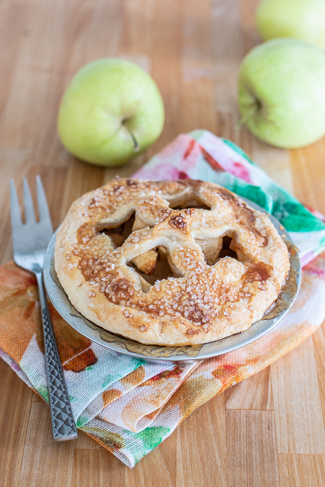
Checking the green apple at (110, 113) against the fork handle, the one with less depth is the fork handle.
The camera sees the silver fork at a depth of 40.9 cm.
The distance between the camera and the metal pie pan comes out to 33.4 cm.
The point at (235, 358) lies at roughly 37.2 cm from the camera.
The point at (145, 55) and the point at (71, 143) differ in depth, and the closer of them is the point at (71, 143).
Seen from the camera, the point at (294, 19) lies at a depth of 55.3 cm.
